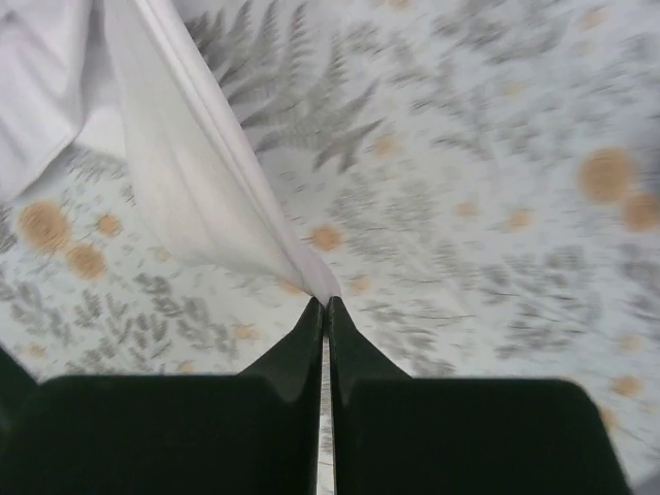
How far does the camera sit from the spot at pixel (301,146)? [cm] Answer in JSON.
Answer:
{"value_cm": 30.1}
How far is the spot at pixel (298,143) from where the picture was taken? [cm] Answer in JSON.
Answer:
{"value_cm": 30.0}
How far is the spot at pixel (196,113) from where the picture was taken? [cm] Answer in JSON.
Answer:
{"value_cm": 18.8}
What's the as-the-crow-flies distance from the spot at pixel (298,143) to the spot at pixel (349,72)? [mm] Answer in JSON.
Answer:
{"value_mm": 62}
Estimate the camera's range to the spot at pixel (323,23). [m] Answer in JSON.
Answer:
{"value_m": 0.281}
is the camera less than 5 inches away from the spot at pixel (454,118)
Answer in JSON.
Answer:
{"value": false}
